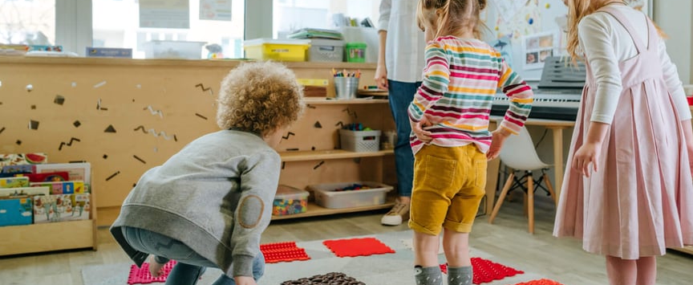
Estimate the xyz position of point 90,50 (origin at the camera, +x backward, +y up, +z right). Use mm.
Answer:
(-3197, 446, -1236)

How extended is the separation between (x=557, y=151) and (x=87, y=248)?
2.15 meters

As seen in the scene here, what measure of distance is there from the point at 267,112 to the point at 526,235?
6.41 ft

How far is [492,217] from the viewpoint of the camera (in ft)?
10.8

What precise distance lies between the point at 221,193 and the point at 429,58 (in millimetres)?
595

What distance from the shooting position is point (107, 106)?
3187 millimetres

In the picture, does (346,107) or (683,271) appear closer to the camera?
(683,271)

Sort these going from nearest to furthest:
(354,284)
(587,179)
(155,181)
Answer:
(155,181) < (587,179) < (354,284)

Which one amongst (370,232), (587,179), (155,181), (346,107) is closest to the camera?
(155,181)

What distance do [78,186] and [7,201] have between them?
264 mm

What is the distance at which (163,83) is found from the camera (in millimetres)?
3296

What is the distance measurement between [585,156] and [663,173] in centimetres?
24

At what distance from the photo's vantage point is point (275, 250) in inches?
106

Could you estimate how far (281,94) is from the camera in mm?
1473

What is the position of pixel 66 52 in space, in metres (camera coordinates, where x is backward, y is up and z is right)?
(-3.26, 0.44, -1.38)

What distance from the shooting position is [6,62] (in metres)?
2.97

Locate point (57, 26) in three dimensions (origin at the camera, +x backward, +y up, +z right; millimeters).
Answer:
(-3388, 595, -1477)

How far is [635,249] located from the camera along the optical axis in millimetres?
1603

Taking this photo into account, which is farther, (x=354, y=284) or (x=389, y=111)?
(x=389, y=111)

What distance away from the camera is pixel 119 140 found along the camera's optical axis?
3214 millimetres

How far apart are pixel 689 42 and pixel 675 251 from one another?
0.94 meters

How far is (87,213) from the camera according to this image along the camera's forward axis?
9.00 ft

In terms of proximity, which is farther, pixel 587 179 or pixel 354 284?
pixel 354 284
